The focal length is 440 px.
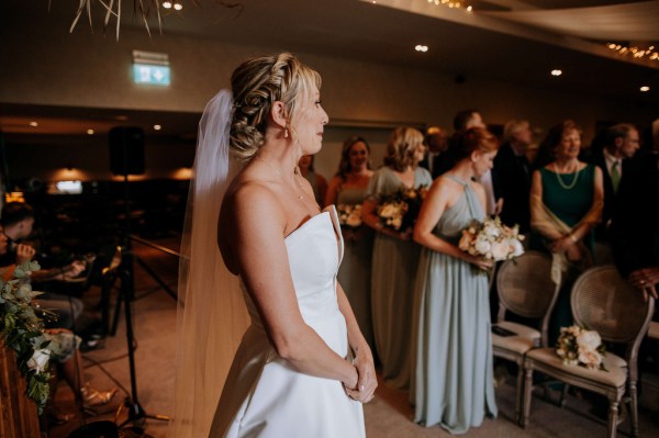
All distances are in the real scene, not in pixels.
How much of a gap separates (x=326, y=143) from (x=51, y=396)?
5.53m

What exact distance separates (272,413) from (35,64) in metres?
5.52

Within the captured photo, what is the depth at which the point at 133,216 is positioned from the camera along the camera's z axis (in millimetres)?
11367

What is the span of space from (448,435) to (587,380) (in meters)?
0.89

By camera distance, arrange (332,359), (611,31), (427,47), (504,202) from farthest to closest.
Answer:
(427,47)
(611,31)
(504,202)
(332,359)

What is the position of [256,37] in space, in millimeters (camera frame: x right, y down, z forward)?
(-978, -2426, 5852)

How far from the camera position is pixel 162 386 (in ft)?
11.4

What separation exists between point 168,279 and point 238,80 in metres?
6.17

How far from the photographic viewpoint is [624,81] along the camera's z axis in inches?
333

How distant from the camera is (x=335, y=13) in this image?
4.84 meters

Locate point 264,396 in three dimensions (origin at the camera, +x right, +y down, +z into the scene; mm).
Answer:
(-188, 512, 1257)

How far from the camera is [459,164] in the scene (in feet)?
9.15

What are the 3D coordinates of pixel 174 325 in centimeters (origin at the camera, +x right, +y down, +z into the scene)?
(-171, 117, 481)

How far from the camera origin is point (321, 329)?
136cm

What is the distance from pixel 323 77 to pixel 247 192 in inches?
245

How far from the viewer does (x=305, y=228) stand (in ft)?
4.06

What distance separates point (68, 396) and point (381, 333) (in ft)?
8.27

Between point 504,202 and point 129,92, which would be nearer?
point 504,202

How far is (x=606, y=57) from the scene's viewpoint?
6758 mm

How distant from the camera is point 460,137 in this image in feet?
9.15

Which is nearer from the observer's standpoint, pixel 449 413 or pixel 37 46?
pixel 449 413

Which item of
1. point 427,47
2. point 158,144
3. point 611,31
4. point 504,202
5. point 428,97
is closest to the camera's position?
point 504,202

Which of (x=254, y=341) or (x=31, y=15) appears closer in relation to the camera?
(x=254, y=341)
